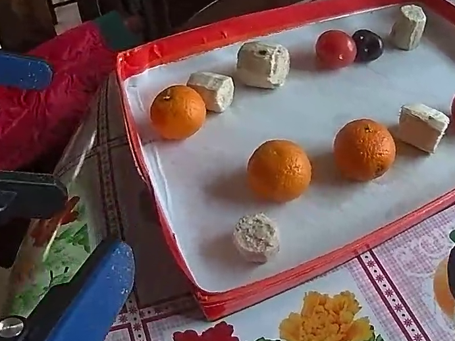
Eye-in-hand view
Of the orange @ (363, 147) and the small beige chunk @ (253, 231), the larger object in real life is the orange.
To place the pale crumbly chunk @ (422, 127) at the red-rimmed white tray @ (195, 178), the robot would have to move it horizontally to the left in the image.
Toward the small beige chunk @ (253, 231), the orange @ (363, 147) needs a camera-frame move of 0.059 m left, 0.039 m down and 0.030 m back.
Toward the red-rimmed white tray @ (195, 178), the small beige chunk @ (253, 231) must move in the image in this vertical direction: up.
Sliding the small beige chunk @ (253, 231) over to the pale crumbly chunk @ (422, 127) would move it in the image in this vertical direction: up.
